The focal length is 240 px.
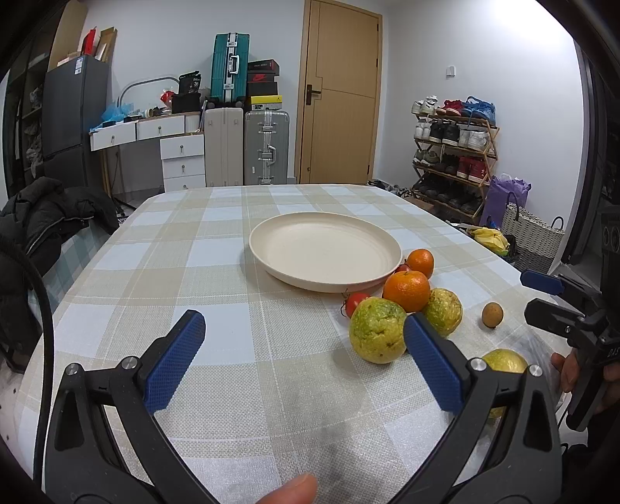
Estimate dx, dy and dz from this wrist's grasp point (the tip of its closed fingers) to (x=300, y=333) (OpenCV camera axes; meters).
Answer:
(-0.003, 0.052, 0.092)

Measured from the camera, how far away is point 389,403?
0.15 m

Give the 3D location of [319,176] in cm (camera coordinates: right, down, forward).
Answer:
(17.3, -78.7, 267.3)

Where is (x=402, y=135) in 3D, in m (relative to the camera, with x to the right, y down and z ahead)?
(1.090, -1.208, 2.289)

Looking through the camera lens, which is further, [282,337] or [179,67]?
[179,67]

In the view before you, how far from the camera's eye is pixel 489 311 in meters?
0.21

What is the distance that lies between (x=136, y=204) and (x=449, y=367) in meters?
2.58

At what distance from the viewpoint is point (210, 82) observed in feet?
5.51

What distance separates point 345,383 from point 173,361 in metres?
0.15

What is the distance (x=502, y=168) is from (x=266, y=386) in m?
2.04

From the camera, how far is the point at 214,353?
0.19 metres

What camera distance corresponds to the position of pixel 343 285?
0.825 feet

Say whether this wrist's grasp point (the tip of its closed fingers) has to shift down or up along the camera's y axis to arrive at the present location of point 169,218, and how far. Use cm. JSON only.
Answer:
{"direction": "up", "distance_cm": 9.4}

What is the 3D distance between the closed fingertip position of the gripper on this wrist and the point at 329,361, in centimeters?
9.5

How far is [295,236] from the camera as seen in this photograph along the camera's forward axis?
39.1 cm

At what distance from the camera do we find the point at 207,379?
15.9 cm

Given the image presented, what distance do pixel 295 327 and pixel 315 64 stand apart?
270.6cm

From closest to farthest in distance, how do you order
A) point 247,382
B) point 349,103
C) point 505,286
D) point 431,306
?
point 247,382, point 431,306, point 505,286, point 349,103

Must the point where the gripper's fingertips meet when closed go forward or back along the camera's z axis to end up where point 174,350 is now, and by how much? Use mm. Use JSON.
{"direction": "back", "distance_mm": 56}

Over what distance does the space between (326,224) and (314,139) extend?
90.80 inches

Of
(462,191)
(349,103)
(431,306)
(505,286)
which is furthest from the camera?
(349,103)

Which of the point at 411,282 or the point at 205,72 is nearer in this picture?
the point at 411,282

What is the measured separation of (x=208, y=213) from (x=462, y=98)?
2.18 m

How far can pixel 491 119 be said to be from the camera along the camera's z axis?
3.770ft

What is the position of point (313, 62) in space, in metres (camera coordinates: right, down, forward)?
(0.099, -1.953, 2.011)

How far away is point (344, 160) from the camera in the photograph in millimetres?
2658

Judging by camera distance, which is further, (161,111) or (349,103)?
(349,103)
